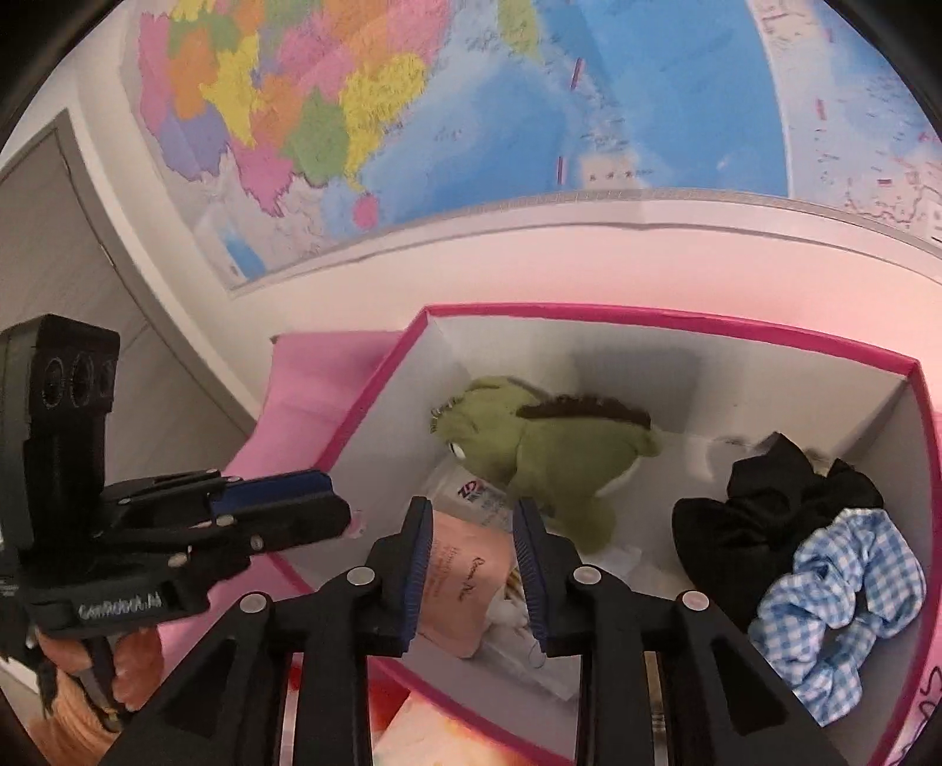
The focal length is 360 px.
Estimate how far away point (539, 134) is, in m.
0.14
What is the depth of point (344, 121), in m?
0.17
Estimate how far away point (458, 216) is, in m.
0.21
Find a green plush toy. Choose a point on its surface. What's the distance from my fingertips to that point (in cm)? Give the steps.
Where the fingertips would meet: pixel (476, 512), depth ~ 12.9 cm
Green plush toy: pixel (554, 451), depth ~ 16.8 cm
Ahead = object depth - fingertip depth = 16.8 - 12.9 = 3.9 cm
Right of the fingertips ~ 3.7 cm
Down from the fingertips ~ -1.8 cm
Straight-line distance = sqrt(ahead**2 + right**2 + down**2) = sqrt(3.9**2 + 3.7**2 + (-1.8)**2) = 5.7 cm
